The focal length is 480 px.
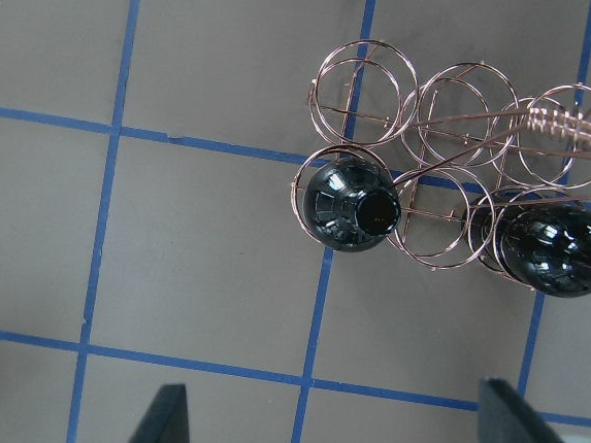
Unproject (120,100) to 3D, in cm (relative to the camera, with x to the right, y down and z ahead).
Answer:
(-18.4, -12.8, 50.0)

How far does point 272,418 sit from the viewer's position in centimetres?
53.2

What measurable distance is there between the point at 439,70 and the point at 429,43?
30mm

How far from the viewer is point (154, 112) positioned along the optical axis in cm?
50.1

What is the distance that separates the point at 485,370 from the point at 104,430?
426mm

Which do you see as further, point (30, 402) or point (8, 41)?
point (30, 402)

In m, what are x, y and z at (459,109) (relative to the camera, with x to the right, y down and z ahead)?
(0.176, -0.120, 0.507)

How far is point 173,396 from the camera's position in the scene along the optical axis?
0.135 meters

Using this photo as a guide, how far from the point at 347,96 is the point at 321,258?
17.5 cm

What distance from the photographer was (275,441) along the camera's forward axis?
21.02 inches

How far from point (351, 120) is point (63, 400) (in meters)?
0.438

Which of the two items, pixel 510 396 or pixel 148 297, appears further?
pixel 148 297

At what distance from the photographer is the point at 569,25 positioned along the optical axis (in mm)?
499

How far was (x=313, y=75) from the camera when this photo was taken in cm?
50.1

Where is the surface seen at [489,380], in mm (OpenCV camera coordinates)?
(58, 48, 143)

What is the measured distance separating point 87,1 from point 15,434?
0.475m

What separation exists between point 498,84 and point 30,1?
0.500m

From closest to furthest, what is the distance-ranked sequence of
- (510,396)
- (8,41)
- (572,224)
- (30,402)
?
(510,396) < (572,224) < (8,41) < (30,402)

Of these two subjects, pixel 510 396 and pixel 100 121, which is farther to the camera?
pixel 100 121

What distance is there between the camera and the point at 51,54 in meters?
0.494

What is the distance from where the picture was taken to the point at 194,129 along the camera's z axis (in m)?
0.503

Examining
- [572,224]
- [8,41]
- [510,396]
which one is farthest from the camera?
[8,41]

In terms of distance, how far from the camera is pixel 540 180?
512 mm
